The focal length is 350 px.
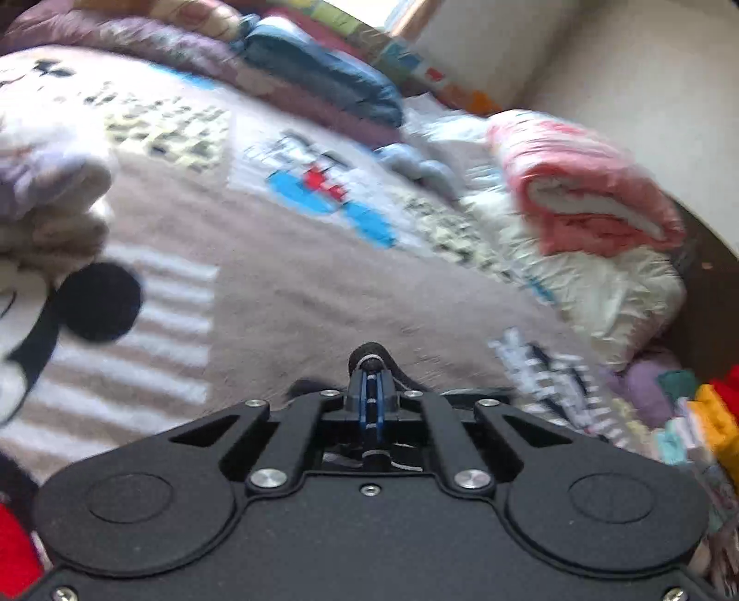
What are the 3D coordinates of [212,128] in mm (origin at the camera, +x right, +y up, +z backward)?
(-230, 243, -415)

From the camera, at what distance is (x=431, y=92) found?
1.311 m

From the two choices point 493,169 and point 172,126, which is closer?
point 172,126

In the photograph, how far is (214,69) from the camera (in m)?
0.644

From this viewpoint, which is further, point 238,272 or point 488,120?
point 488,120

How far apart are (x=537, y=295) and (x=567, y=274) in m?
0.102

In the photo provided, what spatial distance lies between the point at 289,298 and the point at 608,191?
804 millimetres

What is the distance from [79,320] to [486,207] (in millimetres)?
885

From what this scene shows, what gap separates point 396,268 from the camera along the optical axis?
37.7 centimetres

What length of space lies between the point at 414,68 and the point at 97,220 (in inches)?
57.15

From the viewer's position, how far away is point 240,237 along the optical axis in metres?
0.262

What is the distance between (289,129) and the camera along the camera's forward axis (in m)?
0.629

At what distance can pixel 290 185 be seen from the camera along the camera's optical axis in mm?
398

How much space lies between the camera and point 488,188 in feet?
3.103

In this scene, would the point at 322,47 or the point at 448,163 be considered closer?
the point at 322,47

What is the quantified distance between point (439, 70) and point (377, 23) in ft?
1.173

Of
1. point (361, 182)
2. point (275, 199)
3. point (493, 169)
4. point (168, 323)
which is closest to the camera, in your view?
point (168, 323)

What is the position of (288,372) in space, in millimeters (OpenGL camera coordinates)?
(-48, -43, -191)

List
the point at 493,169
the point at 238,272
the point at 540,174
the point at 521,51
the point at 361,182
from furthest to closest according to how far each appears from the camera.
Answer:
1. the point at 521,51
2. the point at 493,169
3. the point at 540,174
4. the point at 361,182
5. the point at 238,272

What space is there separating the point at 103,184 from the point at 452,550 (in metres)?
0.223

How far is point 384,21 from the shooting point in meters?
1.128

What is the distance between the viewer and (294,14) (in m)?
0.900

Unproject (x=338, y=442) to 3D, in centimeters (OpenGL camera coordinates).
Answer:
(-1.0, -4.2, -9.5)
